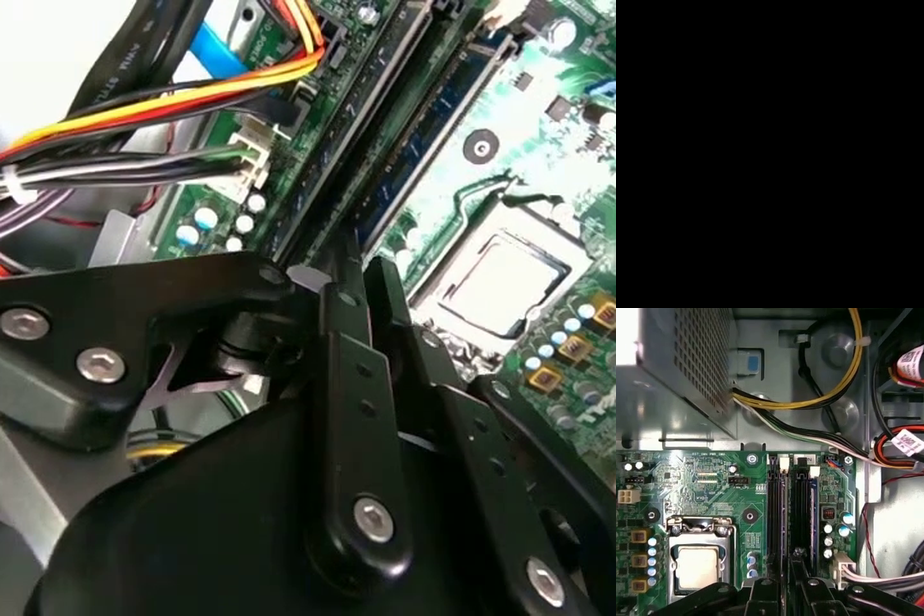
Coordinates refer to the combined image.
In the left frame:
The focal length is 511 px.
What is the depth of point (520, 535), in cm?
7.4
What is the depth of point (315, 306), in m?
0.12
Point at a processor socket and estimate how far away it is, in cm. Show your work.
Location: (501, 275)
Opposite edges: (446, 329), (553, 223)
Size in the image = √((553 − 446)² + (329 − 223)²) = 151 px
Physical size ≈ 5.4 cm
Distance = focal length × physical size / size in the image = 511 × 5.4 / 151 = 18.3 cm
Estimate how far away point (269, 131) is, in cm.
15.6
